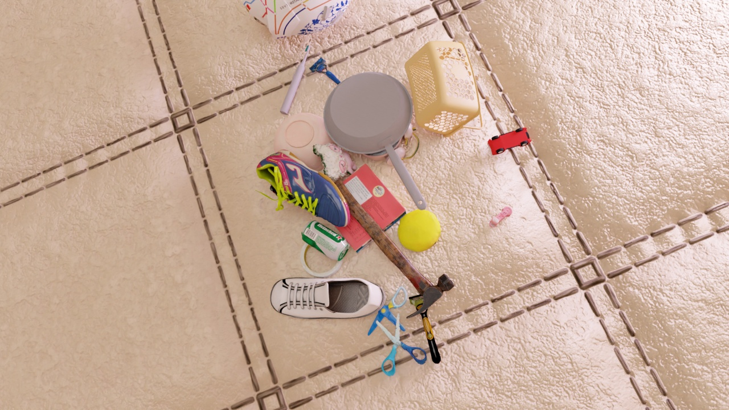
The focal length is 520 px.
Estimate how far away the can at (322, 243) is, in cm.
111.8
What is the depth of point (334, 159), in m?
1.141
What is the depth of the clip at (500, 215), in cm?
111.0
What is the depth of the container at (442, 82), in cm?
115.7
